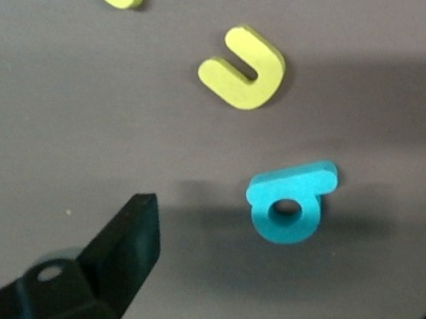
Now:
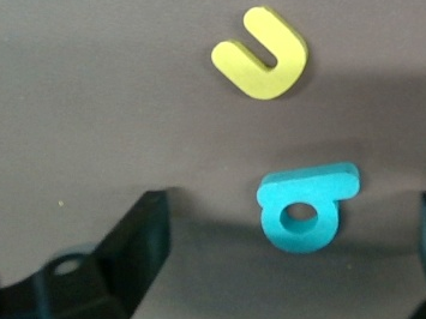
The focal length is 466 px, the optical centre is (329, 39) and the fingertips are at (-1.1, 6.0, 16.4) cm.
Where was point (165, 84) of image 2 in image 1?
[156, 99]
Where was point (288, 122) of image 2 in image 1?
[272, 127]
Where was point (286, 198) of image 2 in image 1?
[273, 195]
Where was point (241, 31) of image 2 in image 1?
[224, 49]
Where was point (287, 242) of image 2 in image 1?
[275, 235]
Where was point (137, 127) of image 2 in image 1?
[133, 139]
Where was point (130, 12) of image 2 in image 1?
[121, 36]
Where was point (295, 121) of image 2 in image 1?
[278, 125]
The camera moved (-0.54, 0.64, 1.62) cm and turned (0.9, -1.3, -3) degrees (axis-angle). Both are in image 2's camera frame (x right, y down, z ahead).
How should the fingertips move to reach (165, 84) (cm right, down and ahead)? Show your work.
In image 1: (156, 99)
Lens distortion: small
Without the rotation = (156, 99) rotated by (-0.9, 1.3, 3) degrees = (165, 97)
Disparity in y = 97 - 84 = 13 px
Pixels from centre = 97 - 39 = 58 px
Depth = (focal length × move down - pixels from centre × move ahead) / disparity = (466 × 0.64 - 58 × 1.62) / 13 = (298.24 - 93.96) / 13 = 204.28 / 13 = 15.7 cm
Right of the camera = (x - centre x) × depth / focal length = (165 - 329) × 15.7 / 466 = -5.5 cm
Down from the camera = (y - centre y) × depth / focal length = (84 - 39) × 15.7 / 466 = 1.5 cm
From the fingertips = (right, down, depth) - fingertips = (-5.5, 1.5, 15.7) - (-1.1, 6.0, 16.4) = (-4.4, -4.5, -0.7) cm
Between the fingers? no
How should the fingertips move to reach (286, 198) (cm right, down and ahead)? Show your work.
In image 1: (273, 195)
Lens distortion: small
Without the rotation = (273, 195) rotated by (-0.9, 1.3, 3) degrees = (275, 200)
Disparity in x = 275 - 286 = -11 px
Pixels from centre = 275 - 329 = -54 px
Depth = (focal length × move right - pixels from centre × move ahead) / disparity = (466 × (-0.54) - (-54) × 1.62) / (-11) = (-251.64 - (-87.48)) / (-11) = -164.16 / (-11) = 14.9 cm
Right of the camera = (x - centre x) × depth / focal length = (286 - 329) × 14.9 / 466 = -1.4 cm
Down from the camera = (y - centre y) × depth / focal length = (198 - 39) × 14.9 / 466 = 5.1 cm
From the fingertips = (right, down, depth) - fingertips = (-1.4, 5.1, 14.9) - (-1.1, 6.0, 16.4) = (-0.3, -0.9, -1.5) cm
Between the fingers? maybe
